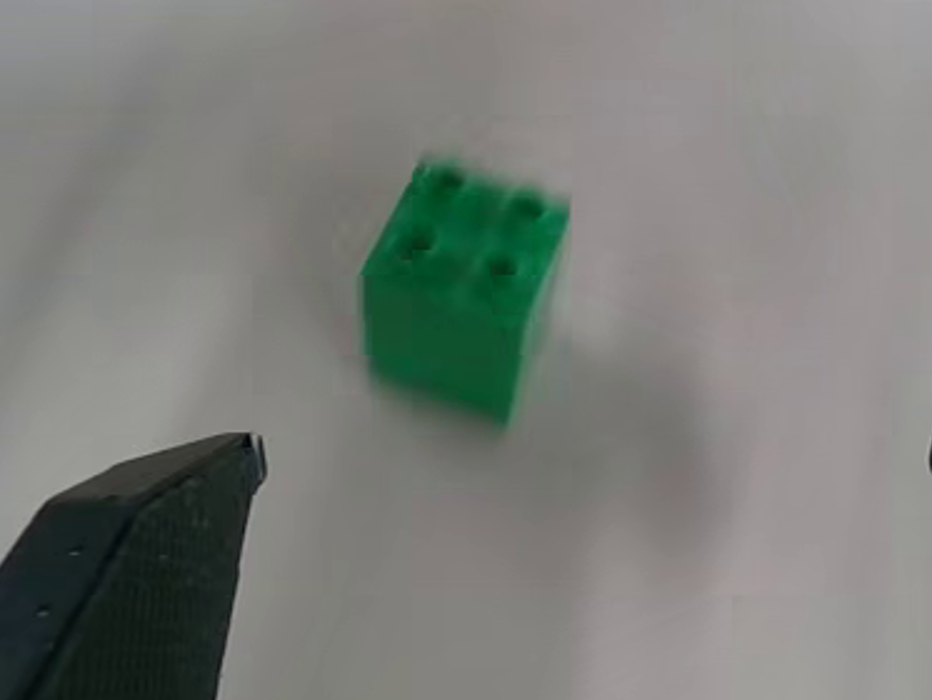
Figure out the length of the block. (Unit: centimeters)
4.4 cm
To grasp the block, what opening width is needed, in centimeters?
3.1 cm
